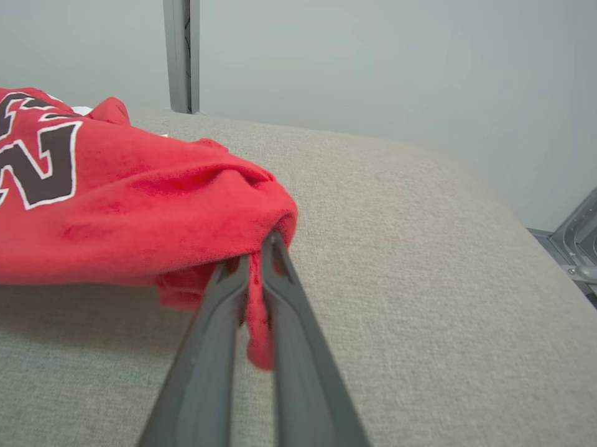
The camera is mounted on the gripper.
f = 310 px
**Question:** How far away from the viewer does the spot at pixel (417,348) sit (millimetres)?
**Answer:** Approximately 175mm

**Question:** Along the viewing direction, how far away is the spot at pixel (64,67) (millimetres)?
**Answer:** Approximately 554mm

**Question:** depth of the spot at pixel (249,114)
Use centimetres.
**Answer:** Approximately 65.0cm

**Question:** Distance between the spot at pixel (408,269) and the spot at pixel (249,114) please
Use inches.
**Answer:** Approximately 21.2in

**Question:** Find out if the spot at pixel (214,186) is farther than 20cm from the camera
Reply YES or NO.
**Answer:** NO

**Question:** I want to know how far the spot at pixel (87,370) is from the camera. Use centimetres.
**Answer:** Approximately 12.8cm

